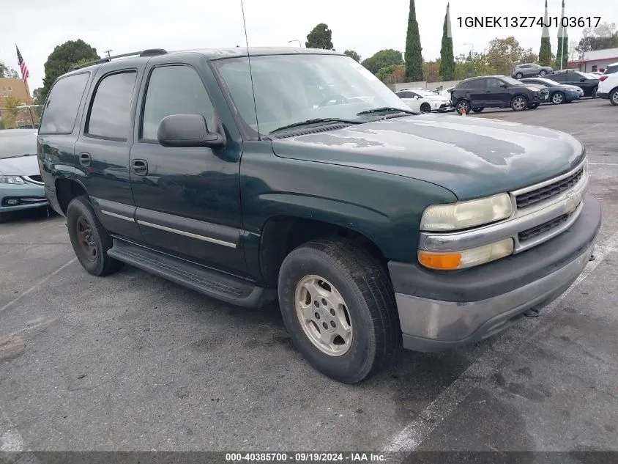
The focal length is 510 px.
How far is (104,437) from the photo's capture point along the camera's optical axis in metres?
2.62

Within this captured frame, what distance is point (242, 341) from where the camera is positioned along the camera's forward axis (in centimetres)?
352

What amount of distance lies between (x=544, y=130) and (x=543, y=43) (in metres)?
54.7

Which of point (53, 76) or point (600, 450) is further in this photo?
point (53, 76)

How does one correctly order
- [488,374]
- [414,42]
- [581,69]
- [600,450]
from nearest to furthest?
[600,450] < [488,374] < [414,42] < [581,69]

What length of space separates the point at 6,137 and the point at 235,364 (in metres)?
8.12

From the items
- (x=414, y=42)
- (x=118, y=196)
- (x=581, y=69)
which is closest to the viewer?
(x=118, y=196)

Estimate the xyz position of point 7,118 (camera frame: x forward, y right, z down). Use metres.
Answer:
(25.79, -15.13, -5.70)

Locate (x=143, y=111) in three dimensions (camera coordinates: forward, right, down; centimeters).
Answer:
(382, -123, -90)

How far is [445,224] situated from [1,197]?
7.68 meters

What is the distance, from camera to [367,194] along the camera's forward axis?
2437 mm

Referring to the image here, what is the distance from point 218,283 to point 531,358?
203 cm

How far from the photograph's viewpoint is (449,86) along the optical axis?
41.6 m

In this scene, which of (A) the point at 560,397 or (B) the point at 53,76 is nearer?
(A) the point at 560,397

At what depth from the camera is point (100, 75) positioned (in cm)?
445

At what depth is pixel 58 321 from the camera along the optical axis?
13.5 feet

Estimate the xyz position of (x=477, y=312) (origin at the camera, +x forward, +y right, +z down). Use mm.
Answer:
(2300, 753, 361)

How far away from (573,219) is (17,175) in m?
7.94

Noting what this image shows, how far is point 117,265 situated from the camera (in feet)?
16.4

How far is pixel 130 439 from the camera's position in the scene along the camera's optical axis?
8.50ft

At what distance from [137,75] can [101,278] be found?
6.94 feet

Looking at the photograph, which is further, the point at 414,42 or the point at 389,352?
the point at 414,42

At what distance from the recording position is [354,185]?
249 centimetres
